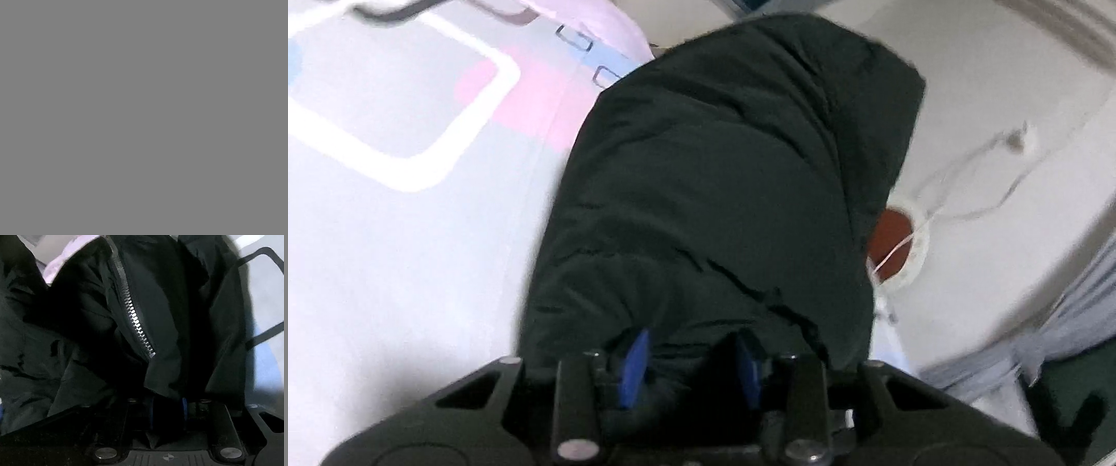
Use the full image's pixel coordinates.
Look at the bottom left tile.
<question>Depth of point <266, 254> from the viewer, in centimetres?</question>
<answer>18.8cm</answer>
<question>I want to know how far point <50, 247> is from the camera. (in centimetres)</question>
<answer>185.3cm</answer>
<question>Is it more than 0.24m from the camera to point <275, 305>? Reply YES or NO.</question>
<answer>NO</answer>
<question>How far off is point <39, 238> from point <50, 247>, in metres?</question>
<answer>0.162m</answer>
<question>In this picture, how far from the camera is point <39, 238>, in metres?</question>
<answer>1.774m</answer>
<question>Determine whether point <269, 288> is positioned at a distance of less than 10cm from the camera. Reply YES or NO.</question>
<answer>NO</answer>
